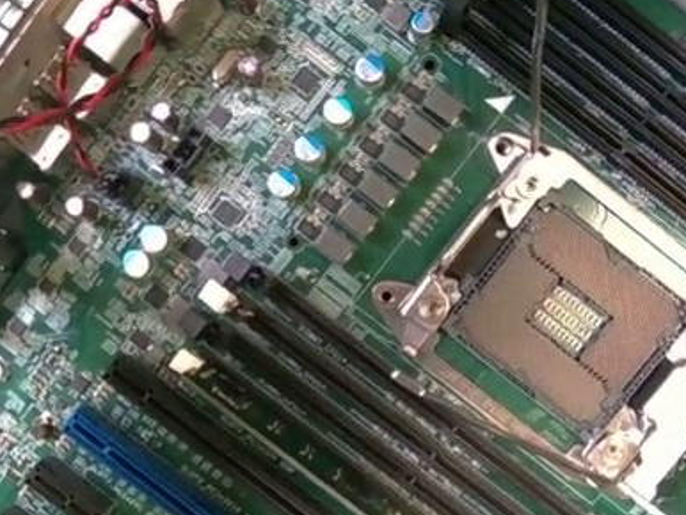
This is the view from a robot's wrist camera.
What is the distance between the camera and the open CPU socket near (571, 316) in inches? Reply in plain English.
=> The open CPU socket near (571, 316) sits about 8.3 inches away.
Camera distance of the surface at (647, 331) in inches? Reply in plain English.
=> Approximately 8.3 inches.
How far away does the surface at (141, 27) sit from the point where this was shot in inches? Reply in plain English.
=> It's 7.5 inches away.
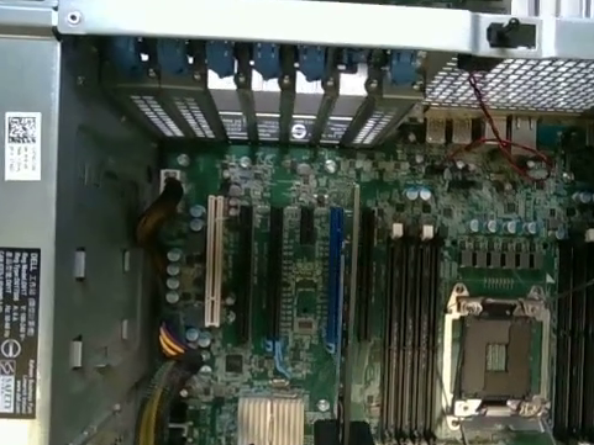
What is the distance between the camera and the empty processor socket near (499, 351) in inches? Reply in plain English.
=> The empty processor socket near (499, 351) sits about 13.2 inches away.
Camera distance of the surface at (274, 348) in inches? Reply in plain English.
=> Approximately 12.6 inches.
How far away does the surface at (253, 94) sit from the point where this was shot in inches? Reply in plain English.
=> It's 9.3 inches away.
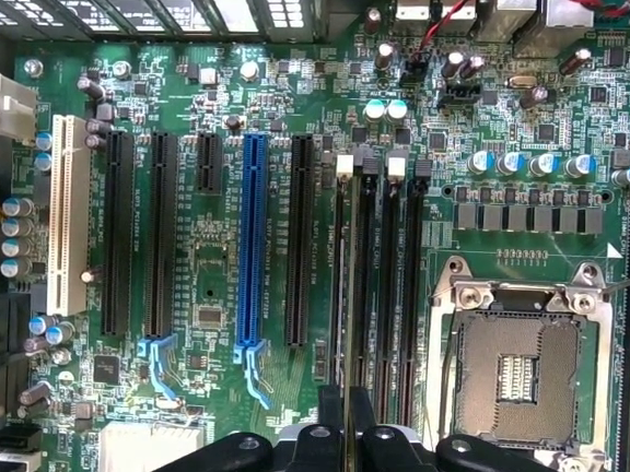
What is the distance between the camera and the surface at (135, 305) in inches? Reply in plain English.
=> The surface at (135, 305) sits about 7.6 inches away.
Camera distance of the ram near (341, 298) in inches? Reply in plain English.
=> Approximately 7.4 inches.
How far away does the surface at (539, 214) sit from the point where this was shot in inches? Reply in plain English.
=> It's 7.1 inches away.
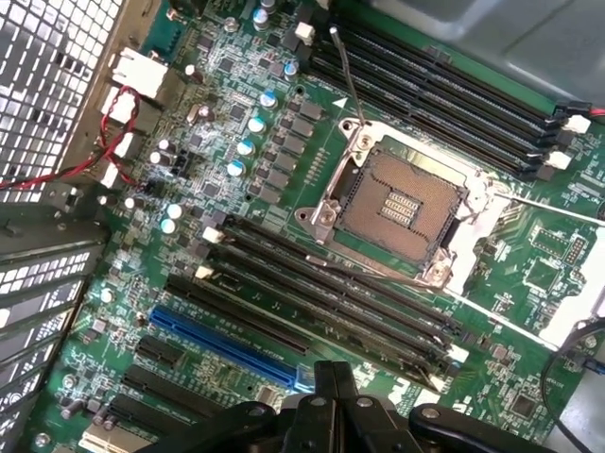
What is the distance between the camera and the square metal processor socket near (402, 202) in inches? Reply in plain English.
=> The square metal processor socket near (402, 202) sits about 8.3 inches away.
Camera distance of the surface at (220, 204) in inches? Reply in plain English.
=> Approximately 8.4 inches.
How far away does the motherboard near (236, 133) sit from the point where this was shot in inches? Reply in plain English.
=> It's 8.3 inches away.
